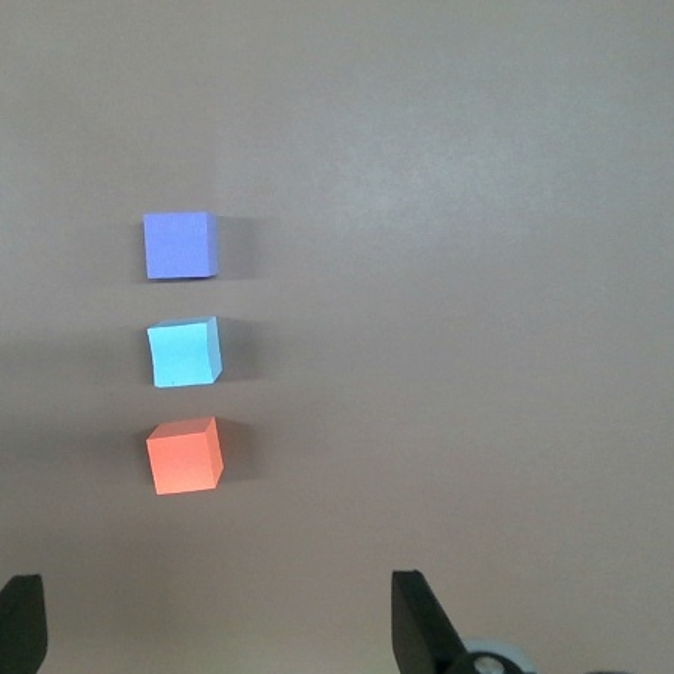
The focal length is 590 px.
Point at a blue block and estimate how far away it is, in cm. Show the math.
Pixel: (181, 239)
Opposite edges: (146, 247), (216, 243)
Size in pixels = sqrt((216 - 146)^2 + (247 - 243)^2) = 70 px
True size ≈ 6.6 cm
Distance = focal length * true size / size in pixels = 590 * 6.6 / 70 = 55.6 cm
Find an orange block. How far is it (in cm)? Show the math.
Pixel: (184, 448)
Opposite edges: (180, 422), (189, 490)
Size in pixels = sqrt((189 - 180)^2 + (490 - 422)^2) = 69 px
True size ≈ 7.1 cm
Distance = focal length * true size / size in pixels = 590 * 7.1 / 69 = 60.7 cm
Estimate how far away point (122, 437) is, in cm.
66.1
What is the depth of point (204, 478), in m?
0.597
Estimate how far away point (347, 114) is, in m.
0.564
